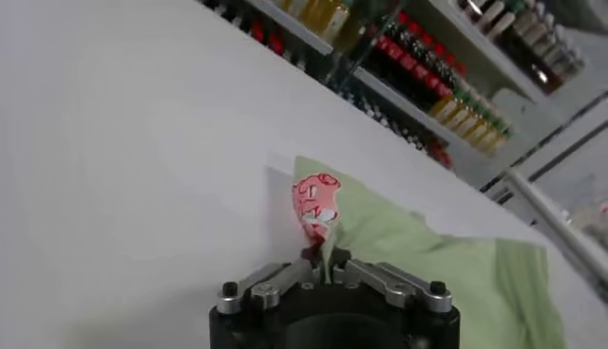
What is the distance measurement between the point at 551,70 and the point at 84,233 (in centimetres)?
162.7

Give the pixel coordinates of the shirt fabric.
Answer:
(328, 248)

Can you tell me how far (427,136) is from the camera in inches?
58.24

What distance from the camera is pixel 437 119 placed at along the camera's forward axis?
1319 millimetres

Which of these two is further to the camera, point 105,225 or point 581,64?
point 581,64

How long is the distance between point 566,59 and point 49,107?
5.450ft

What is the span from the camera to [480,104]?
135.5 centimetres

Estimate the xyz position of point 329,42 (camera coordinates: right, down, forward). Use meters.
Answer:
(0.084, -0.481, 1.116)

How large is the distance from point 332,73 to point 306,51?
0.582ft

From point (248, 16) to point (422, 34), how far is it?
0.65 meters

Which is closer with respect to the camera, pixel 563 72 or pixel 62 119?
pixel 62 119

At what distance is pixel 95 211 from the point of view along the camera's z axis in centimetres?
17.6

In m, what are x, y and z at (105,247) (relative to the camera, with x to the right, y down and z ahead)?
(-0.108, 0.038, 0.167)

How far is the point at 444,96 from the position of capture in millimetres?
1266

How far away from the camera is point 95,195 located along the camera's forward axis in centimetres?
18.1

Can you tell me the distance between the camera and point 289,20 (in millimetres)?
1055

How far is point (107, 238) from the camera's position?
170 millimetres

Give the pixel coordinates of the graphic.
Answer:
[316, 196]

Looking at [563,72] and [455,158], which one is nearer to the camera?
[563,72]
